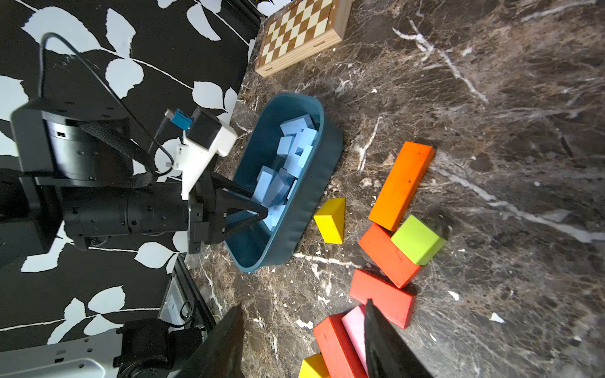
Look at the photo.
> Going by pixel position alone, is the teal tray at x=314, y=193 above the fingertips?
Yes
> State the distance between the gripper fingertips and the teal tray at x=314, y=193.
Approximately 0.204 metres
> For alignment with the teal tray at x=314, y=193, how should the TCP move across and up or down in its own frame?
0.018 metres to the right, then 0.041 metres down
